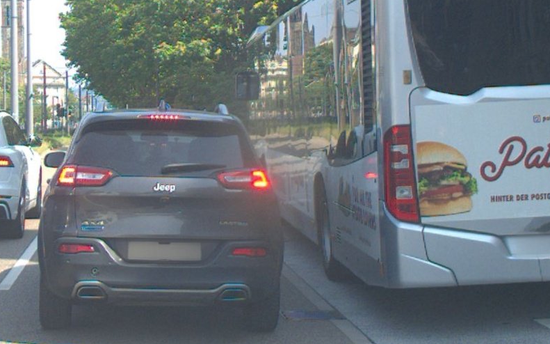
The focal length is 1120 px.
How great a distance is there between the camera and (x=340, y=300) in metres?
10.1

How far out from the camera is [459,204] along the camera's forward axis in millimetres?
8332

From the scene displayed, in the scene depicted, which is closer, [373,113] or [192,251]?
[192,251]

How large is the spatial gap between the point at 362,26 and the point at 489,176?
1.36 m

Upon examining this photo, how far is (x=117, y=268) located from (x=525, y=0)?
343 centimetres

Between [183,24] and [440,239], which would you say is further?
[183,24]

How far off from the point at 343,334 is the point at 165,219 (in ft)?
5.74

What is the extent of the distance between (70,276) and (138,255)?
1.61 feet

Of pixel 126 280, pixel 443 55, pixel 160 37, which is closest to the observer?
pixel 126 280

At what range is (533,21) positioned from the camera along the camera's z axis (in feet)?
27.1

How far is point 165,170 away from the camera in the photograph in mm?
7853

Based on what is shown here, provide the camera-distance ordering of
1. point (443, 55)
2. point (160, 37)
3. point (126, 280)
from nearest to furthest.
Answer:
point (126, 280) → point (443, 55) → point (160, 37)

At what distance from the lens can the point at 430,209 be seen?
327 inches

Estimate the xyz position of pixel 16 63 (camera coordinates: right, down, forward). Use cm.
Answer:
(-1065, -426, 4543)

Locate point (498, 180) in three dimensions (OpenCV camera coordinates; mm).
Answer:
(1592, 55, 8308)

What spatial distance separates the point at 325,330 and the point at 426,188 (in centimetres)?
134

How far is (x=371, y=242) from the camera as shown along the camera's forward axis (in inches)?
365

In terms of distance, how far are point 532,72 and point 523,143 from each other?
493 millimetres

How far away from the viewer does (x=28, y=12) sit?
181 ft

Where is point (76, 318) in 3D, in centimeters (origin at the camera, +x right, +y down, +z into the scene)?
(-150, 106, 844)

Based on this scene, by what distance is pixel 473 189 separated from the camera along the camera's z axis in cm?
828

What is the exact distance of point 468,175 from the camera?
27.2 ft

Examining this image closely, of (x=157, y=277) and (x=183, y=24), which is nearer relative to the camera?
(x=157, y=277)
